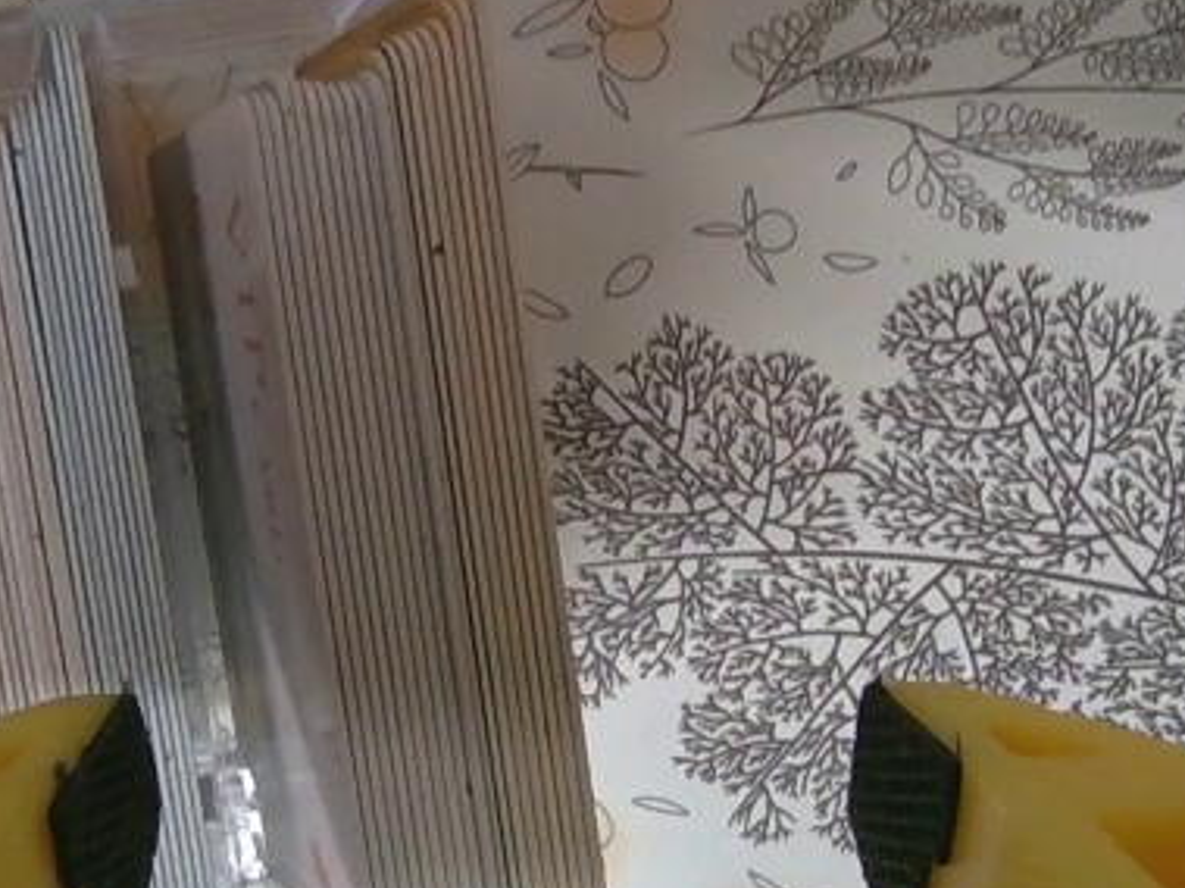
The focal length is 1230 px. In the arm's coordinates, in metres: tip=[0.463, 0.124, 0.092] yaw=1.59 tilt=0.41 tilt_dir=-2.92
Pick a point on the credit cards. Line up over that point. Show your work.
Credit cards: pixel (389, 533)
Where the gripper would land: (509, 728)
Offset right in the picture ≈ -0.009 m
Offset up in the picture ≈ 0.016 m
Picture right, in the arm's axes = (cos(yaw), sin(yaw)) = (cos(1.59), sin(1.59)) = (-0.019, 1.000)
Picture up, in the arm's axes = (-sin(yaw), cos(yaw)) = (-1.000, -0.019)
Move = offset right · picture right + offset up · picture up = -0.009 · (-0.019, 1.000) + 0.016 · (-1.000, -0.019) = (-0.016, -0.009) m
New position = tip + move = (0.463, 0.124) + (-0.016, -0.009) = (0.447, 0.115) m
Distance to move = √((-0.016)² + (-0.009)²) = 0.018 m
Lined up to begin with (within 0.02 m)? 0.018 < 0.02, so yes
